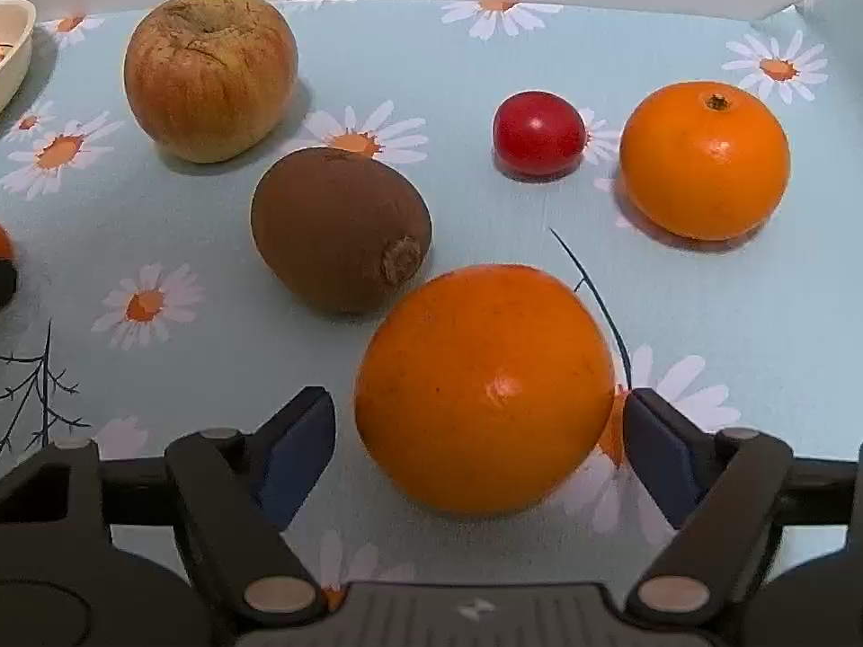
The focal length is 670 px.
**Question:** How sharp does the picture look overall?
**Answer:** Fairly clear, slightly grainy

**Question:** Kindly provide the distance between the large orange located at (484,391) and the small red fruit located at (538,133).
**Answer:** 13.4 centimetres

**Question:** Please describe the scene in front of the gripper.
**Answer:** Several pieces of fruit are spread out on a pale blue cloth printed with daisies. A dark two-fingered gripper reaches in from the bottom, with one piece of fruit between its open fingers. Part of a pale dish shows at the upper left edge.

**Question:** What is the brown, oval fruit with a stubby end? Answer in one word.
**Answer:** Kiwi

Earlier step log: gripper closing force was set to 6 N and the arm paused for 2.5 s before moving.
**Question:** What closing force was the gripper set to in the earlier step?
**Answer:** The gripper closing force was set to 6 N.

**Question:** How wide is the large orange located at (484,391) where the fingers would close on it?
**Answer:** 5.1 centimetres

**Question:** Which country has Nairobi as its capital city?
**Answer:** Nairobi is the capital city of Kenya.

